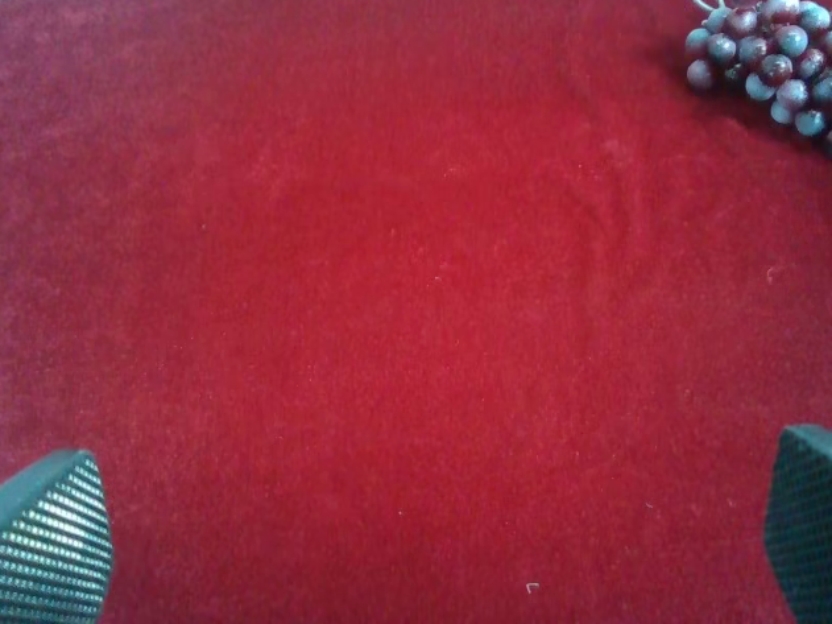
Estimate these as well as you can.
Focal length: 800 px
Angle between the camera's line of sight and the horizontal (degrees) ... 56 deg
